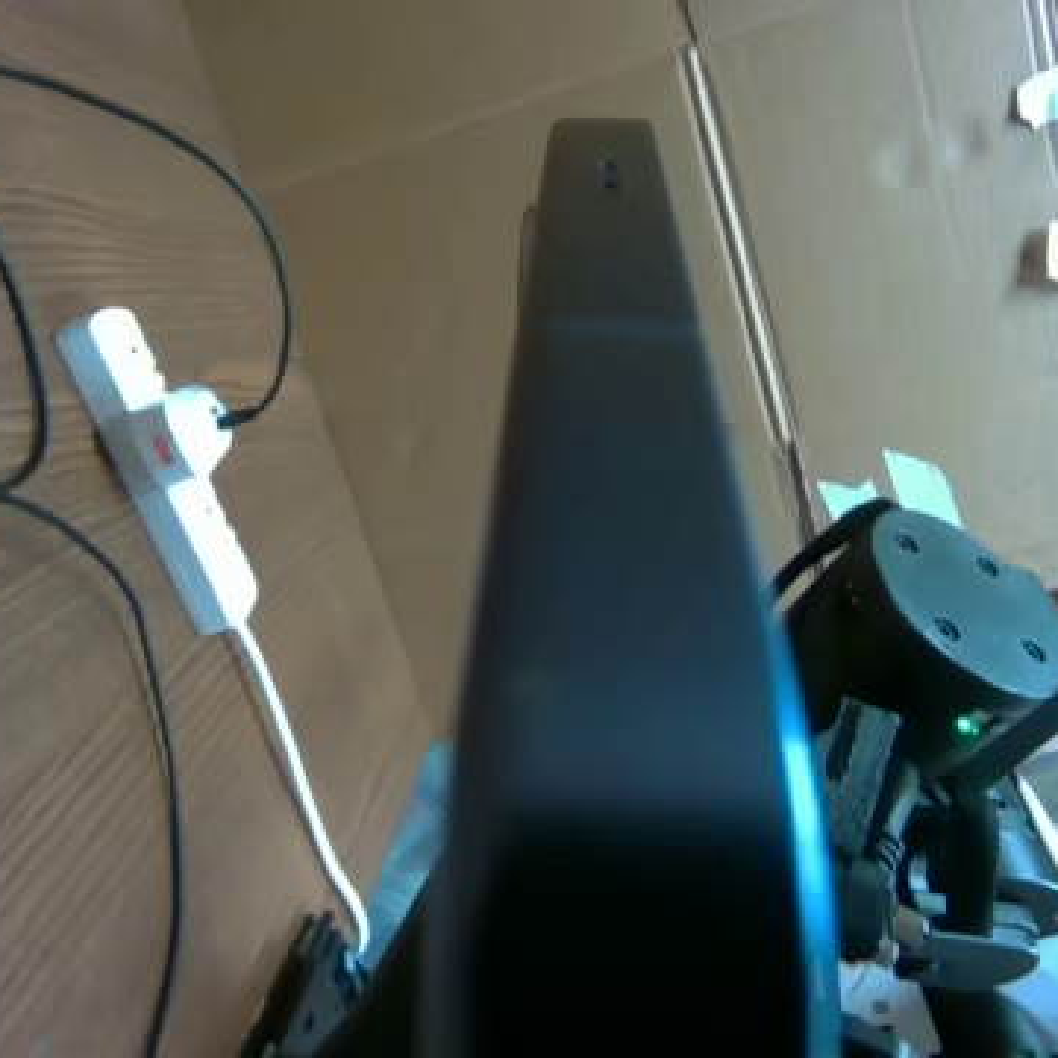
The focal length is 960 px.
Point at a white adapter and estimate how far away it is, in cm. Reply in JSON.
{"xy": [166, 439], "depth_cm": 53.8}
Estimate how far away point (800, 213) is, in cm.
87.1
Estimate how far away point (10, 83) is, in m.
0.558
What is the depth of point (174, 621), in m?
0.576
